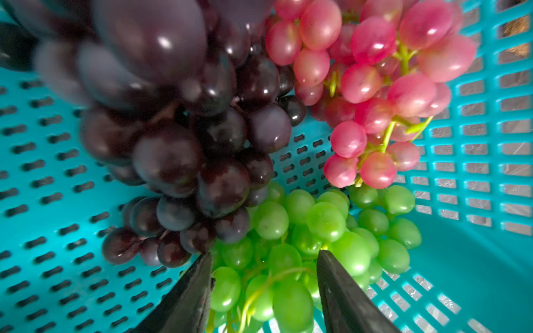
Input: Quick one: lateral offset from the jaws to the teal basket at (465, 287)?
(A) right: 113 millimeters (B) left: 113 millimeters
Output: A
